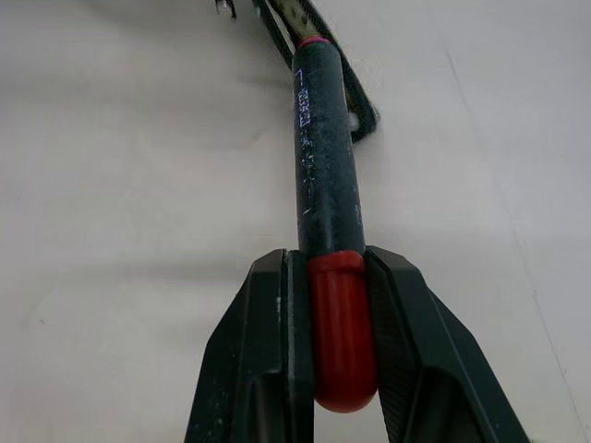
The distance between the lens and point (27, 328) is 15.4cm.
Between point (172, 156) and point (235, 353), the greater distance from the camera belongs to point (172, 156).
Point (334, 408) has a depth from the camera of 7.5cm.
